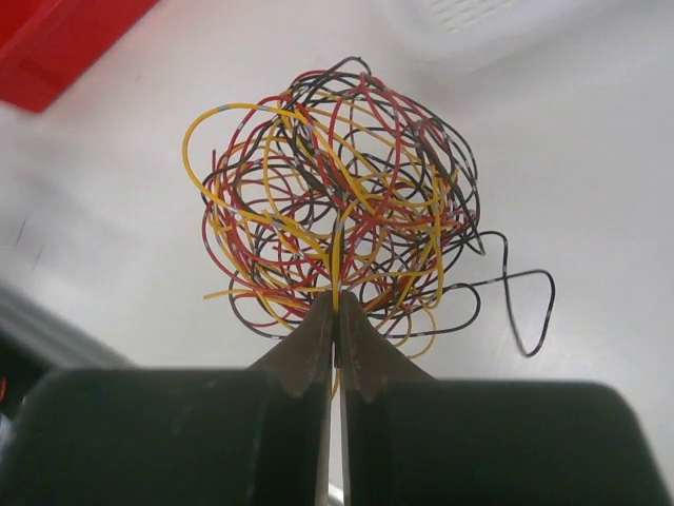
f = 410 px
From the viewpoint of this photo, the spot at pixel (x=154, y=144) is 431 mm away.
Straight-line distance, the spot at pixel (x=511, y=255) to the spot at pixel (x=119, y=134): 419 mm.
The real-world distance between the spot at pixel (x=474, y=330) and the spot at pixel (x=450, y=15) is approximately 257 mm.
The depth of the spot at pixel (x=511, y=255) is 319 mm.
